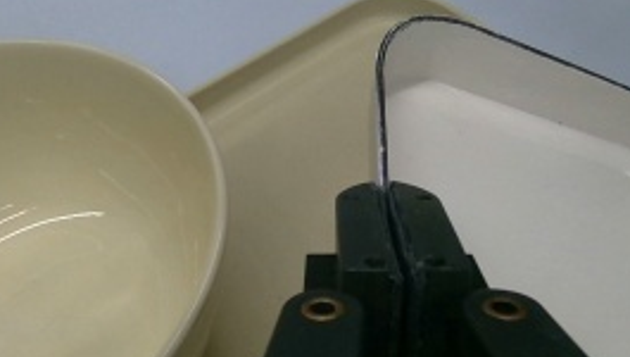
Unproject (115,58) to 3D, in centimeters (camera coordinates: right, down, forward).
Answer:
(-5.5, -3.3, 14.5)

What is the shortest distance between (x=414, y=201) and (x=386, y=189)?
0.01 m

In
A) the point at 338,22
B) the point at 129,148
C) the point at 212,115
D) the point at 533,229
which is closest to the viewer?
the point at 129,148

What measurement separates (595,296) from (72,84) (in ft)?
0.60

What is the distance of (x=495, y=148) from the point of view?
20.1cm

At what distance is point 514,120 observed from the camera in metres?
0.21

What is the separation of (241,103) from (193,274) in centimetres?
8.4

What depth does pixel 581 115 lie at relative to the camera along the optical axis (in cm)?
21.0

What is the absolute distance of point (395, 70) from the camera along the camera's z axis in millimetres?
197

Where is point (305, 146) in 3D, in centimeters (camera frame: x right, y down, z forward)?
(-0.4, -1.3, 21.2)

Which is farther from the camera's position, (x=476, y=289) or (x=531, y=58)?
(x=531, y=58)

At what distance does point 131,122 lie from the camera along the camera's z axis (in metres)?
0.15

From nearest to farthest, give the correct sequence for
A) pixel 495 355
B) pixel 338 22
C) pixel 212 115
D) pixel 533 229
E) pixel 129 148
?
pixel 495 355, pixel 129 148, pixel 533 229, pixel 212 115, pixel 338 22

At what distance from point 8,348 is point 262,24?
0.18 meters

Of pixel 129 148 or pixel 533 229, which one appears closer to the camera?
pixel 129 148

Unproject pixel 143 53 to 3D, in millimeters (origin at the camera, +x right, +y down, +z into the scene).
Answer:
(-80, -58, 246)

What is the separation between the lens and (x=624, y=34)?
262mm

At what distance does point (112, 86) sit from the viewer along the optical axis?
149 millimetres

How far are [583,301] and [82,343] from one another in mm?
166

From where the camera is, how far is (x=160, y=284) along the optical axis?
175mm

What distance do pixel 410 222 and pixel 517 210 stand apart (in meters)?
0.11

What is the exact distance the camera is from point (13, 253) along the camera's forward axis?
0.18 m

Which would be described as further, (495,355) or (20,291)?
(20,291)
